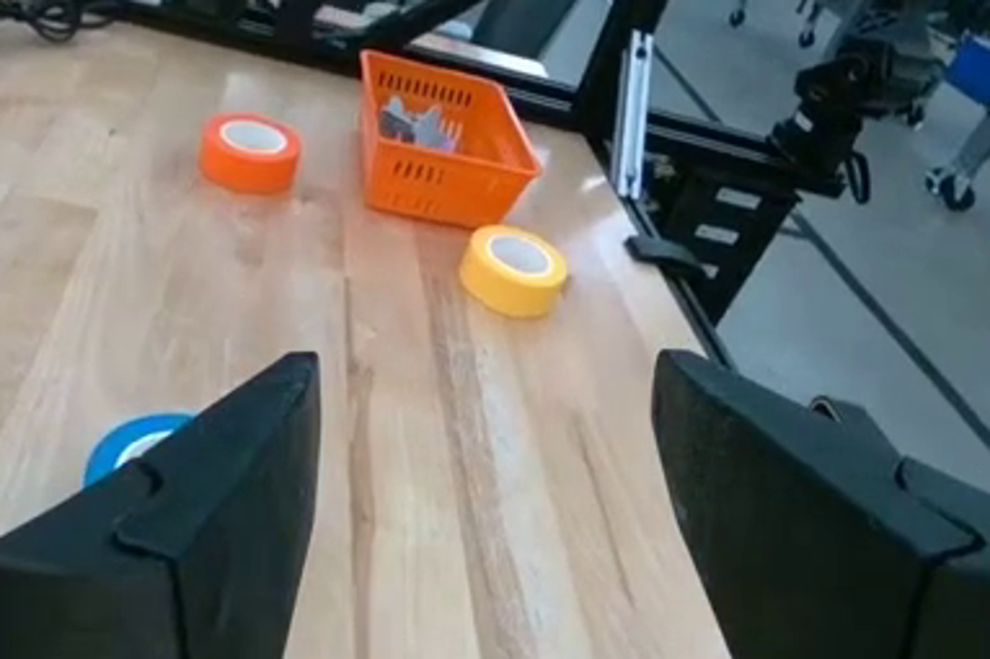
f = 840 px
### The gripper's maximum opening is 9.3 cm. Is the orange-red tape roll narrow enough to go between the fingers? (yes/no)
Yes

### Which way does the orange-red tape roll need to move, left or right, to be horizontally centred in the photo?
right

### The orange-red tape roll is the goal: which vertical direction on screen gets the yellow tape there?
up

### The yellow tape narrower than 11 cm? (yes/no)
Yes

